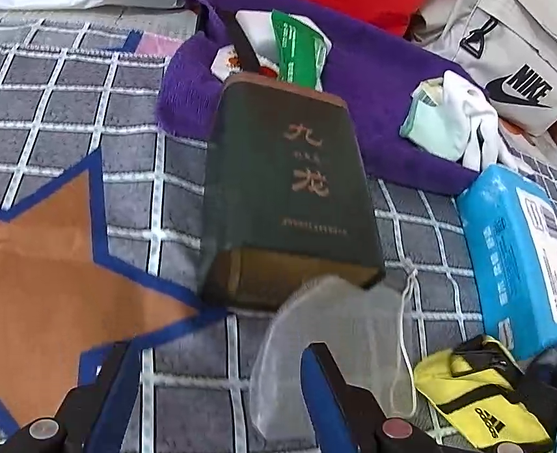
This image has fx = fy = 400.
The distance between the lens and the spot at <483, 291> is twenty-eight centimetres.
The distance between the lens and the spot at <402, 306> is twenty-five centimetres.
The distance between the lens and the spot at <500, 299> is twenty-six centimetres.
